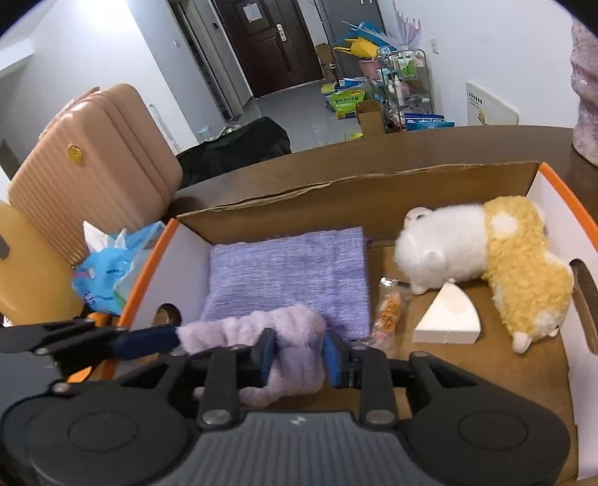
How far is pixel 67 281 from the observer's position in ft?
1.00

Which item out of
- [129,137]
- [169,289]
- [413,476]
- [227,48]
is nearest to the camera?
[413,476]

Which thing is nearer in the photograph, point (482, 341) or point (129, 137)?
point (482, 341)

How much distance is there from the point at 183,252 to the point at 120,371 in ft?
0.39

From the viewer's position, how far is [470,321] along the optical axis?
147 mm

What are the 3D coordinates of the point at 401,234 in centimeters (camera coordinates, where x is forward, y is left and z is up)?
(18.3, -7.0, 2.4)

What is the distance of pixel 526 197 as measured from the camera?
0.17 m

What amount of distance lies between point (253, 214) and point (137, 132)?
0.830 feet

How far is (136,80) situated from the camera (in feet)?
5.73

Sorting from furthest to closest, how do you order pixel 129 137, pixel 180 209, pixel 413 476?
1. pixel 180 209
2. pixel 129 137
3. pixel 413 476

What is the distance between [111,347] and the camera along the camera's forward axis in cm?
13.6

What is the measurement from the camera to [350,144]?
1.217ft

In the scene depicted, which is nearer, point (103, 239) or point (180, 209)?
point (103, 239)

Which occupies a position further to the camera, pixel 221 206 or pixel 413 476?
pixel 221 206

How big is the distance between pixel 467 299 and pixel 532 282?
46mm

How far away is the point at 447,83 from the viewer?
1095 millimetres

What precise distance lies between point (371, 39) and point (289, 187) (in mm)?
2177

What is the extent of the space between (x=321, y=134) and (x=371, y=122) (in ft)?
2.12

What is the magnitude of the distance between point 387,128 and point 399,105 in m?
0.29

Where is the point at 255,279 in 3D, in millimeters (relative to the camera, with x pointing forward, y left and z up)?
(207, 34, -7)

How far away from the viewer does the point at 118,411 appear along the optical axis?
4.8 centimetres

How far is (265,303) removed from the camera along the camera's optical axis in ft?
0.64

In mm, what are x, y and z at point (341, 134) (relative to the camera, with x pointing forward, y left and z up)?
(2071, -337, 1106)
